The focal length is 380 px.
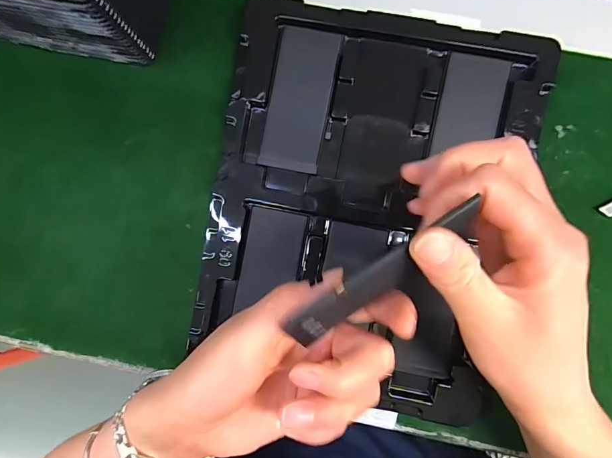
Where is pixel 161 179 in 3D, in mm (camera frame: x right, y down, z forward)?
(-113, -39, 296)

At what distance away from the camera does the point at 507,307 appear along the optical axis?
0.161 m

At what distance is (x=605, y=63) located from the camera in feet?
0.902

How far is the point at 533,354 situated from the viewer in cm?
16.2

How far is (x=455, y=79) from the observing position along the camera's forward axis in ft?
0.887

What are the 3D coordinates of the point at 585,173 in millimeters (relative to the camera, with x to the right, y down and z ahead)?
(200, -40, 277)

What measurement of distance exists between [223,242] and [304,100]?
118 millimetres

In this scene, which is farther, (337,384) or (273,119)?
(273,119)

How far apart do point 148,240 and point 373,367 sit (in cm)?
20.3

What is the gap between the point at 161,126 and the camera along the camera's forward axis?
0.297 m

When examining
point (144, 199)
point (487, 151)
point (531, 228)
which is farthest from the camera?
point (144, 199)

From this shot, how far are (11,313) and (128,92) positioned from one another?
200 mm

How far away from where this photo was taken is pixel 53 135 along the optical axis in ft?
0.994

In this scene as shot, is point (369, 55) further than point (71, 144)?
No

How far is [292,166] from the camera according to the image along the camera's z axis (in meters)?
0.279

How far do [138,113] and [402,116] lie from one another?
20.1 cm

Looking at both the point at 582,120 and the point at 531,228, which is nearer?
the point at 531,228

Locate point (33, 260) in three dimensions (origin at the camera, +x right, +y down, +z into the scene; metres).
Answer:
(-0.218, 0.025, 0.299)

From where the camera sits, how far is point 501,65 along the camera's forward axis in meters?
0.267

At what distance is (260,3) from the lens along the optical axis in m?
0.272

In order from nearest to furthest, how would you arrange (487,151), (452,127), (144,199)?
(487,151)
(452,127)
(144,199)

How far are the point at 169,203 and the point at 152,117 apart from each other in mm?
68

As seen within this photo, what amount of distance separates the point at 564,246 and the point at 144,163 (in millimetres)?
279
